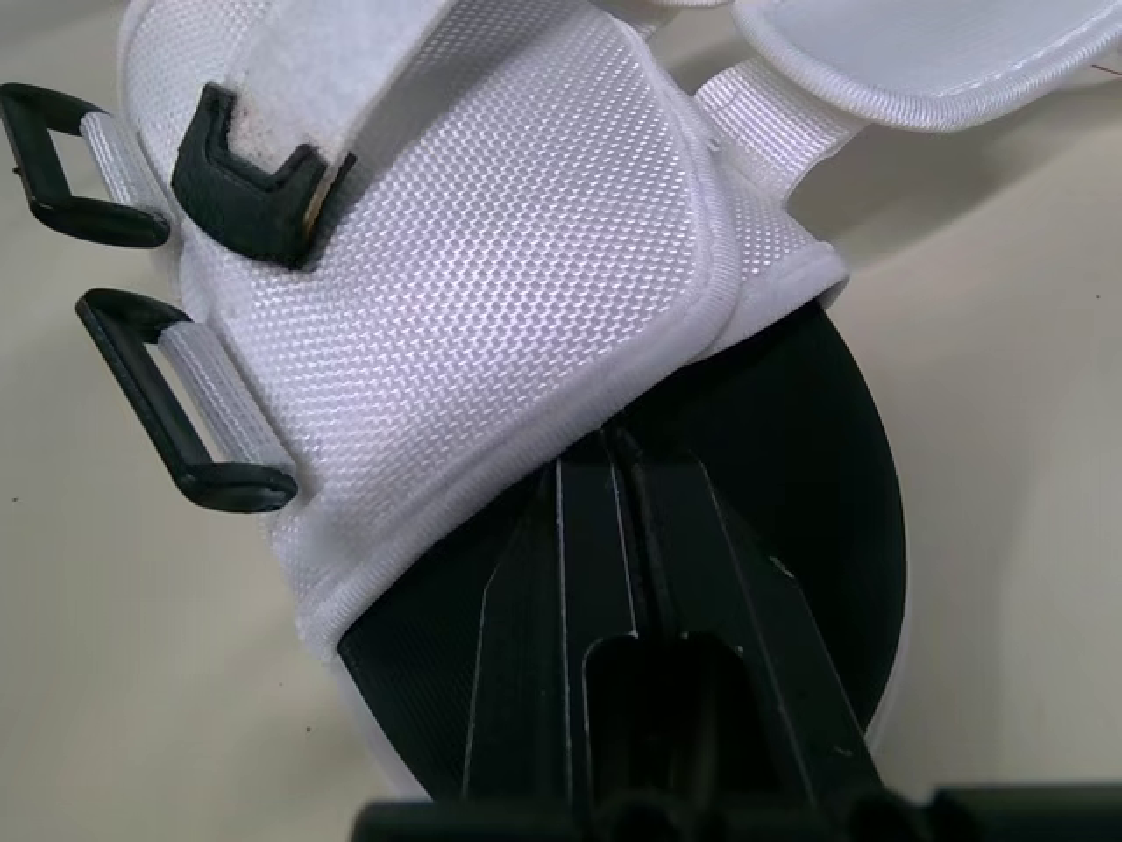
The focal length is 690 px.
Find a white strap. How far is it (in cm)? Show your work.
Pixel: (781, 130)
Opposite edges: (727, 70), (819, 162)
Size in pixels = sqrt((819 - 727)^2 + (162 - 70)^2) = 130 px
Physical size ≈ 2.2 cm
Depth = focal length * physical size / size in pixels = 690 * 2.2 / 130 = 11.7 cm
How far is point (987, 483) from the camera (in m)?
0.112
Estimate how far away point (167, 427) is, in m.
0.081
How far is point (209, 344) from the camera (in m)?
0.092
